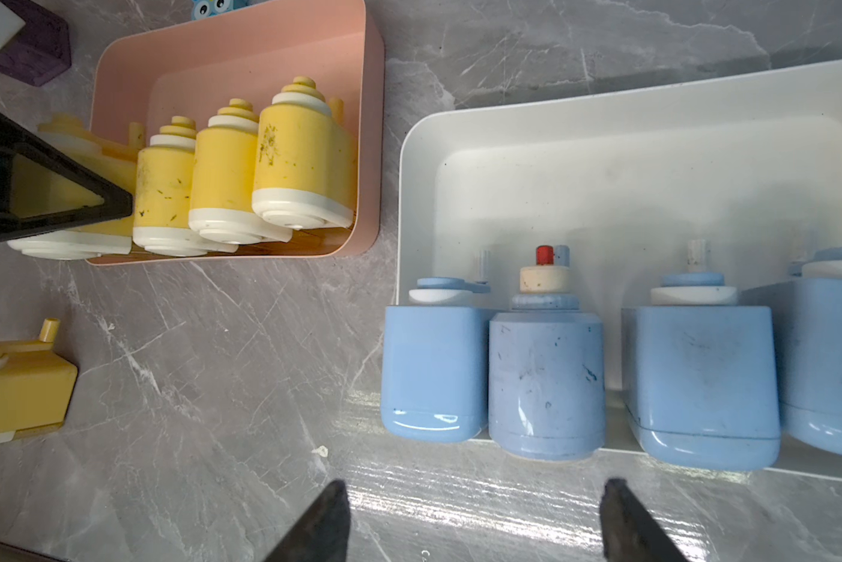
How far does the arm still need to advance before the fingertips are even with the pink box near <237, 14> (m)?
0.306 m.
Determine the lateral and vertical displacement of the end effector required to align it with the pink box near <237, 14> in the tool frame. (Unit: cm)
Left 19.2 cm; up 11.5 cm.
